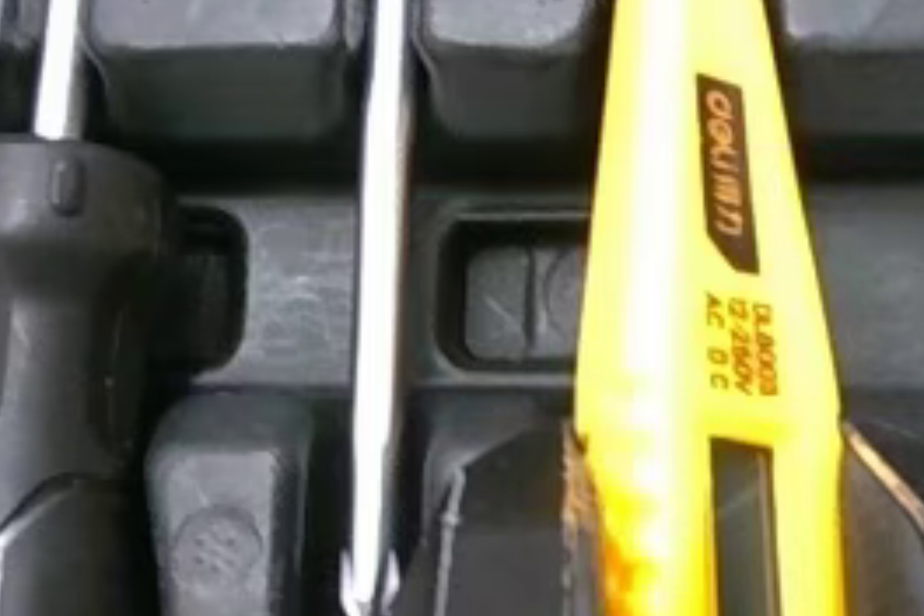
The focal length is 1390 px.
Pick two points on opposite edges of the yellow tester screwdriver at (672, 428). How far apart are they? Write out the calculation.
Real size: about 1.8 cm
Endpoints: (579, 433), (838, 420)
Size in the image = sqrt((838 - 579)^2 + (433 - 420)^2) = 259 px
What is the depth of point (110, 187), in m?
0.099
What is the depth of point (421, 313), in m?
0.109
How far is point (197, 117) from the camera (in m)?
0.107
